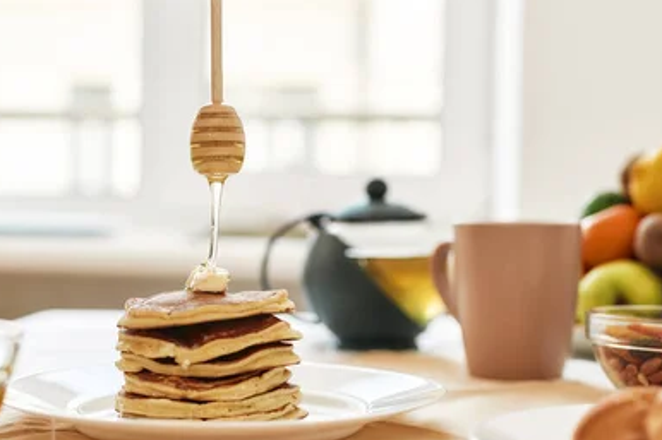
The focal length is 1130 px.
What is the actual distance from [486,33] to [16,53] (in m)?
1.13

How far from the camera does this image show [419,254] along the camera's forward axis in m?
1.19

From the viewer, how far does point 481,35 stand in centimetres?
259

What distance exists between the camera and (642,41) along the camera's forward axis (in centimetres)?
227

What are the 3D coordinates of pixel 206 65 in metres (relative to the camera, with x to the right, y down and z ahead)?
(-0.29, -0.36, 2.63)

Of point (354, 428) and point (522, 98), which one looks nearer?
point (354, 428)

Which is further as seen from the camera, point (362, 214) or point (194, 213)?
point (194, 213)

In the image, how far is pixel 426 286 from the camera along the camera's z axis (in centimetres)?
119

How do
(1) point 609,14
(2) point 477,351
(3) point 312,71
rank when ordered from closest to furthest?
(2) point 477,351 < (1) point 609,14 < (3) point 312,71

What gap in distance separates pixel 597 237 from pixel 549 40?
108cm

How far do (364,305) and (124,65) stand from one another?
165 cm

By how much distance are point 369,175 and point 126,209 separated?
0.58m

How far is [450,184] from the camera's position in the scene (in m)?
2.63

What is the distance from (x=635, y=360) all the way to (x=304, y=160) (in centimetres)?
198

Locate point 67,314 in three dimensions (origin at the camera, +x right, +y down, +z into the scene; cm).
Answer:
(-36, 13, 151)

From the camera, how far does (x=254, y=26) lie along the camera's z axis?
266 centimetres

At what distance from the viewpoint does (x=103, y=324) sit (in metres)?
1.39

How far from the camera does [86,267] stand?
7.14 feet

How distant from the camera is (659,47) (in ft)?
7.43

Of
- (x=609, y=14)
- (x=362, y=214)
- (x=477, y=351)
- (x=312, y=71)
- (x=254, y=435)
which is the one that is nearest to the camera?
(x=254, y=435)

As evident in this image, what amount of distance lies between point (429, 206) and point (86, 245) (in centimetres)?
81

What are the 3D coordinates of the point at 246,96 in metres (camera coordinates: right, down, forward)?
(-0.20, -0.30, 2.70)

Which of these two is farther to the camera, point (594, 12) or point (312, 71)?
point (312, 71)
